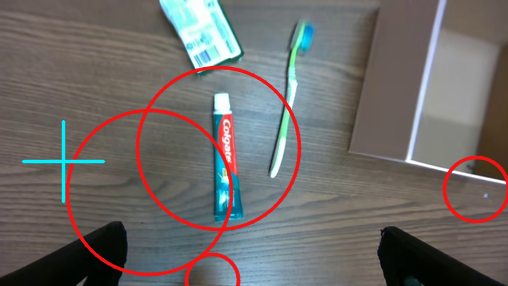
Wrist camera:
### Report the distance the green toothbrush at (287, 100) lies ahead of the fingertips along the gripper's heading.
22.7cm from the fingertips.

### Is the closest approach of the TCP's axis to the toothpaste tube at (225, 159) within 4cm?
no

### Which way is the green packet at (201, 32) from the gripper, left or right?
Pretty sure it's left.

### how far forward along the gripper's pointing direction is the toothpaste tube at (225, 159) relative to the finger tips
About 17.9cm.

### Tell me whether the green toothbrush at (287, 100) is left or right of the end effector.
Right.

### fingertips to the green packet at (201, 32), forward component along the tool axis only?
Approx. 22.1cm.

